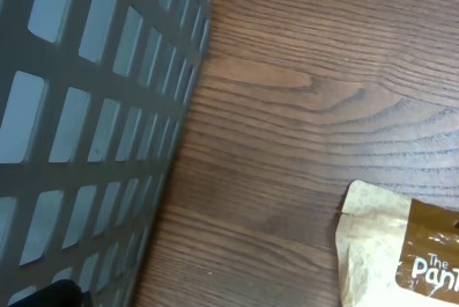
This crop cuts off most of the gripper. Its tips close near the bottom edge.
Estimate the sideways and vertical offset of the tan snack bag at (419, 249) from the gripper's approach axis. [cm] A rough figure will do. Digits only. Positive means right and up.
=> (10, -8)
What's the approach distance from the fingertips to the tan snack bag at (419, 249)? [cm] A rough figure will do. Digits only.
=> 12
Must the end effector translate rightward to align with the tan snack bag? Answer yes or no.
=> Yes
